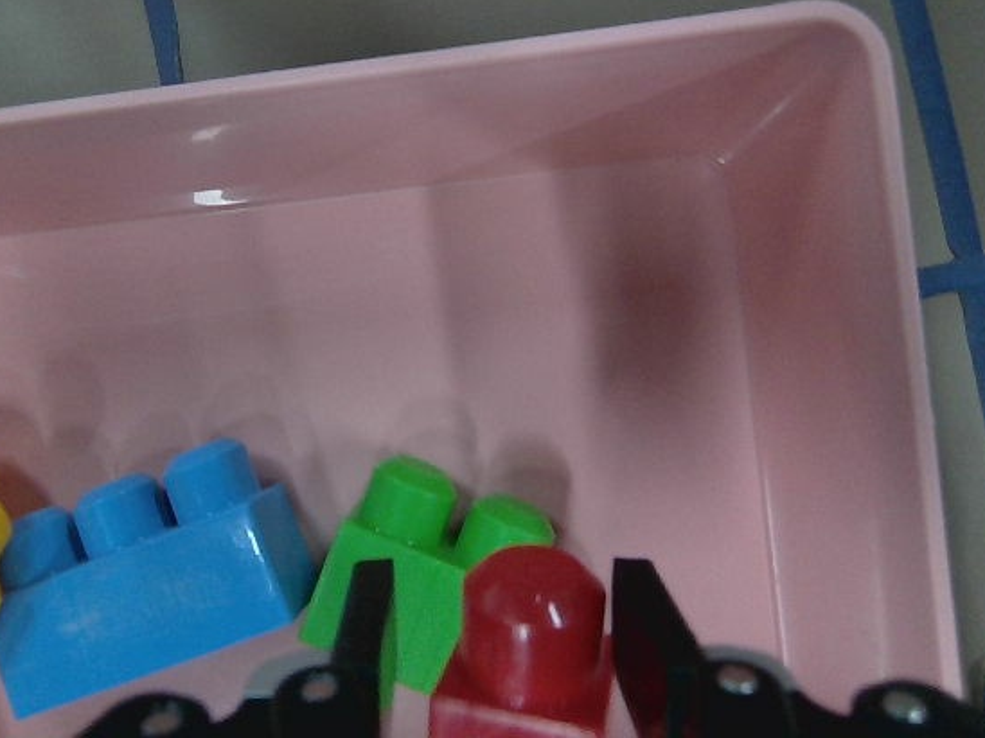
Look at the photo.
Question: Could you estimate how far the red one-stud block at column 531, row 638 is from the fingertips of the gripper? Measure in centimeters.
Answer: About 1.4 centimeters straight-line.

